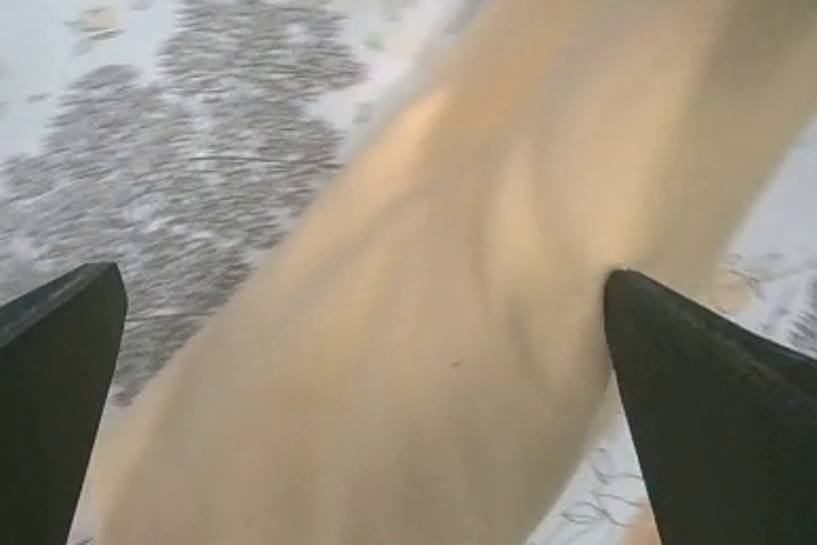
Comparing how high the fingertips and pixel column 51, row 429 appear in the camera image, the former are higher.
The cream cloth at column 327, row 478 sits 4.2 cm from the gripper's fingertips.
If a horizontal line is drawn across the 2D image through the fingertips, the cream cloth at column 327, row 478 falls below it.
